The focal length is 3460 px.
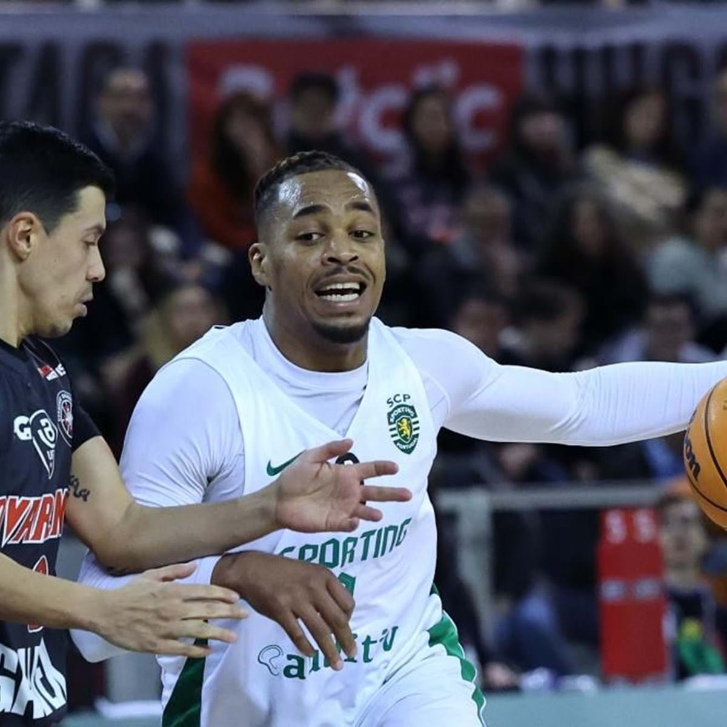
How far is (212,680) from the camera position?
879cm

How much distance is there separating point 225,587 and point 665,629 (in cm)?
668

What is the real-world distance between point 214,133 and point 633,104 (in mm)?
2836

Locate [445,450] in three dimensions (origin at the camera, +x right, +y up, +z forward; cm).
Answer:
(39, -41, 1645)

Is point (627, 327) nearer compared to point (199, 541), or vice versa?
point (199, 541)

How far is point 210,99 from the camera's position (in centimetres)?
1978

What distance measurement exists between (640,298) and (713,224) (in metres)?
0.71

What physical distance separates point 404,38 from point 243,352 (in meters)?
11.2

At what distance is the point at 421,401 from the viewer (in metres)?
9.09

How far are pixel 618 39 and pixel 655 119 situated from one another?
55 cm

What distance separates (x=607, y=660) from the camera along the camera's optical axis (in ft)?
48.1

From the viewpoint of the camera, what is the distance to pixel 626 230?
2044 centimetres

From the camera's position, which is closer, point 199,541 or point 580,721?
point 199,541

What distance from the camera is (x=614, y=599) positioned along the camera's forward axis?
14727mm

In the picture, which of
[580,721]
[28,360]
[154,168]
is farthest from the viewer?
[154,168]

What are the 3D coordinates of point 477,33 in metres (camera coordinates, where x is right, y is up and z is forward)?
(0.67, 1.93, 20.22)

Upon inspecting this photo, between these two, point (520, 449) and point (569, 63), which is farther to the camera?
point (569, 63)

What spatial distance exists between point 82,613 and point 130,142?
39.7 ft

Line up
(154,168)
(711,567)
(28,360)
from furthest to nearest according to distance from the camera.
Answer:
(154,168) > (711,567) > (28,360)

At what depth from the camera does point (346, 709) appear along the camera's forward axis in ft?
28.5

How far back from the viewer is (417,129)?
20.0 metres

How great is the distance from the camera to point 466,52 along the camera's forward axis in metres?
20.4

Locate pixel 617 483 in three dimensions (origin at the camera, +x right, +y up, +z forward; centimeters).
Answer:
(122, -57, 1664)
